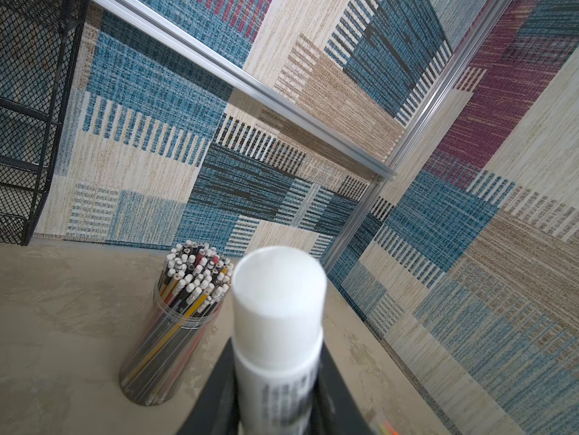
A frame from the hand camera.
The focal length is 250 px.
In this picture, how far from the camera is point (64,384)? 28.1 cm.
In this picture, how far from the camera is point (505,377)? 57.8 cm.
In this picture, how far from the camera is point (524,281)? 57.5 cm.
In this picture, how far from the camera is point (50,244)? 41.0 cm.
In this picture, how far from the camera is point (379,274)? 81.4 cm.
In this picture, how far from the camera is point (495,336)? 59.8 cm.
